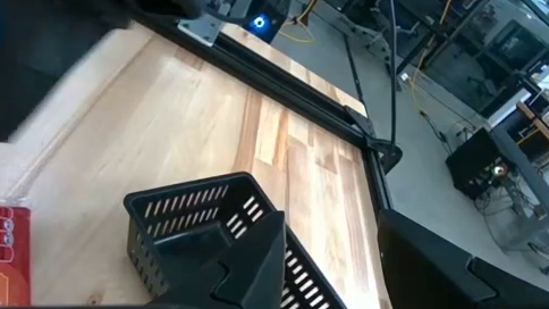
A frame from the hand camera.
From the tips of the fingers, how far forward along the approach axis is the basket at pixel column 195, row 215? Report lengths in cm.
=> 16.5 cm
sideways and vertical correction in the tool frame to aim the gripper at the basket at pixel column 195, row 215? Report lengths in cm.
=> 9.8 cm to the left, 8.1 cm down
